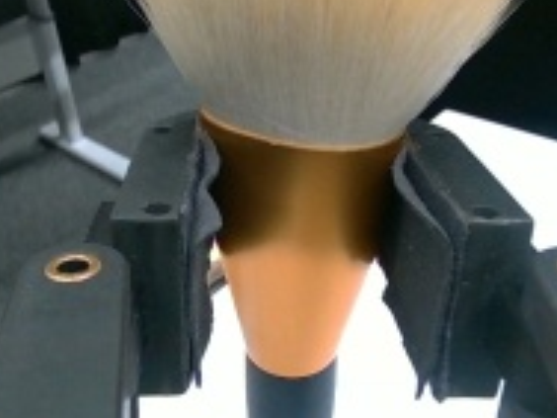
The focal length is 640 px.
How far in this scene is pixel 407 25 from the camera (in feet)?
0.259

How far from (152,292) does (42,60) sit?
1.753 meters

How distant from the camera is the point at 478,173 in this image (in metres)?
0.092

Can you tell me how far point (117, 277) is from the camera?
0.071 m

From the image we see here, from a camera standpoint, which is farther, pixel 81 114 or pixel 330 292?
pixel 81 114

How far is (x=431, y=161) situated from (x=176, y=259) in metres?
0.041

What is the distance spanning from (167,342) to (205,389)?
10.03 inches

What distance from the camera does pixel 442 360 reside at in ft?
0.278

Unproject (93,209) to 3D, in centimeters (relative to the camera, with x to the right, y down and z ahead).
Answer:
(-46.8, -0.1, 159.9)

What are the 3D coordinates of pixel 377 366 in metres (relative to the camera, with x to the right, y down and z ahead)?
(0.050, 0.080, 0.332)

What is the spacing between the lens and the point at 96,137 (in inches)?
74.87

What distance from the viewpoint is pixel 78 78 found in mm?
2282

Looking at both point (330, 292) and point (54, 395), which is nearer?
point (54, 395)

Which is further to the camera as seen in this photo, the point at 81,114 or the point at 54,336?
the point at 81,114

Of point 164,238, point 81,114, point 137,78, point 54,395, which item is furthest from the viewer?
point 137,78

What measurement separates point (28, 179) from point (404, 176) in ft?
5.815

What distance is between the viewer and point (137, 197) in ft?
0.264

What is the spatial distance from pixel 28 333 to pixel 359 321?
30.8 centimetres

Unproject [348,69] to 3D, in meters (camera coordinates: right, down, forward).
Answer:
(0.009, -0.018, 0.082)

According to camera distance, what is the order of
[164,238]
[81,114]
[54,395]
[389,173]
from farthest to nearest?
[81,114] > [389,173] > [164,238] > [54,395]

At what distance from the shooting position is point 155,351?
0.268ft

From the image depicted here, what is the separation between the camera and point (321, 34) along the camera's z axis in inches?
3.07
